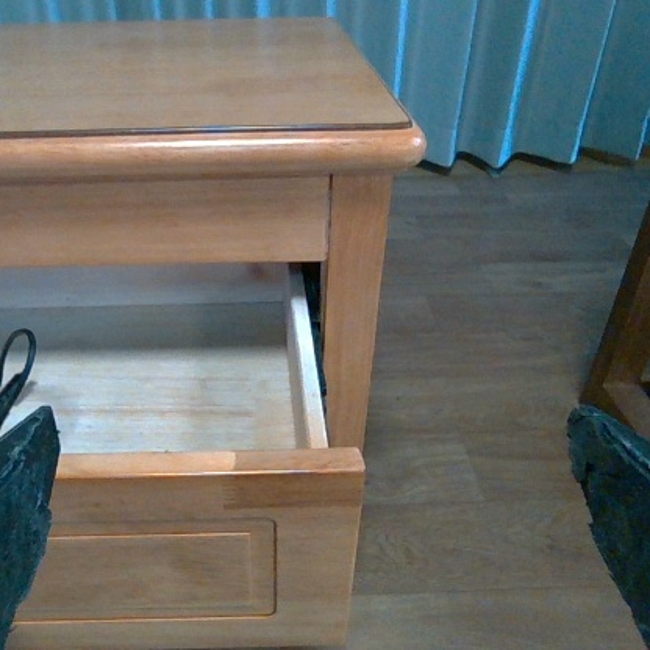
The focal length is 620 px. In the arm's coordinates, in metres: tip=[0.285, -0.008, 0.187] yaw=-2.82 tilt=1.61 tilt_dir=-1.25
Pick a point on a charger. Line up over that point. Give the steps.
Charger: pixel (0, 394)
Going straight down, the gripper lands: below the image
Offset right in the image ≈ -0.201 m
Offset up in the image ≈ 0.285 m
Image right, in the arm's axes = (cos(yaw), sin(yaw)) = (cos(-2.82), sin(-2.82)) = (-0.949, -0.316)
Image up, in the arm's axes = (-sin(yaw), cos(yaw)) = (0.316, -0.949)
Move = offset right × image right + offset up × image up = -0.201 × (-0.949, -0.316) + 0.285 × (0.316, -0.949) = (0.281, -0.207) m
Target = tip + move = (0.285, -0.008) + (0.281, -0.207) = (0.566, -0.215) m
Distance to move = √(0.281² + (-0.207)²) = 0.349 m
Lined up before the move (within 0.02 m)? 0.349 ≥ 0.02, so no
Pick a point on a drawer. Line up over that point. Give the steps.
Drawer: pixel (142, 471)
Going straight down, the gripper lands: below the image
Offset right in the image ≈ -0.060 m
Offset up in the image ≈ 0.122 m
Image right, in the arm's axes = (cos(yaw), sin(yaw)) = (cos(-2.82), sin(-2.82)) = (-0.949, -0.316)
Image up, in the arm's axes = (-sin(yaw), cos(yaw)) = (0.316, -0.949)
Move = offset right × image right + offset up × image up = -0.060 × (-0.949, -0.316) + 0.122 × (0.316, -0.949) = (0.095, -0.097) m
Target = tip + move = (0.285, -0.008) + (0.095, -0.097) = (0.380, -0.105) m
Distance to move = √(0.095² + (-0.097)²) = 0.136 m
Lined up before the move (within 0.02 m)? 0.136 ≥ 0.02, so no
